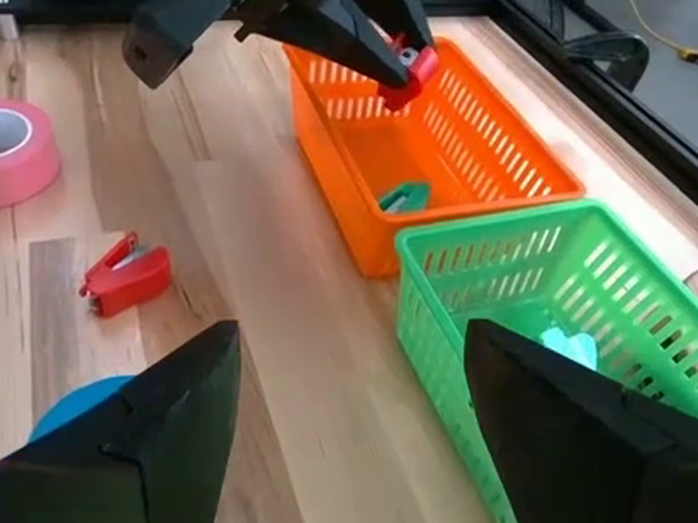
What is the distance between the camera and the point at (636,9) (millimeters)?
3093 mm
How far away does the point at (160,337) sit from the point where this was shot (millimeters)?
235 mm
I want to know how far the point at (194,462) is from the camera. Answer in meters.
0.076 m
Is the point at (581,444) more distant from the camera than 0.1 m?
no
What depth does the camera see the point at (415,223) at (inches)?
9.2 in
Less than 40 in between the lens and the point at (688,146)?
yes
